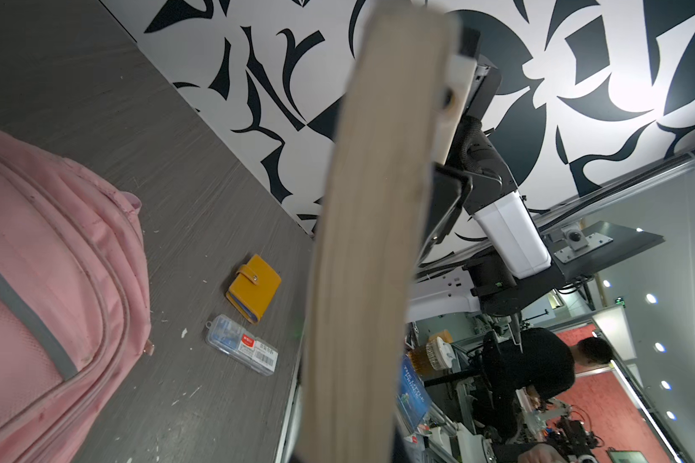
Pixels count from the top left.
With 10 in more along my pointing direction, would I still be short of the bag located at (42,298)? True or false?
False

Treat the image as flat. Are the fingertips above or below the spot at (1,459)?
Above

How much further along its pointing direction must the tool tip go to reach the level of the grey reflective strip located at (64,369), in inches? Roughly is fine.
Approximately 4 in

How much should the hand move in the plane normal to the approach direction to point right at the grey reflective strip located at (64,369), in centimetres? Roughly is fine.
Left 23 cm; down 11 cm

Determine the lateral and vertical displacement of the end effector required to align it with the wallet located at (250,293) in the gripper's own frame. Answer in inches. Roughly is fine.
Left 6 in; down 9 in

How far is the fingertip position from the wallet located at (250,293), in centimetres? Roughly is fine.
Approximately 43 cm

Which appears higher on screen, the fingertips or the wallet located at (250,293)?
The wallet located at (250,293)

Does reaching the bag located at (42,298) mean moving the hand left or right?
Left

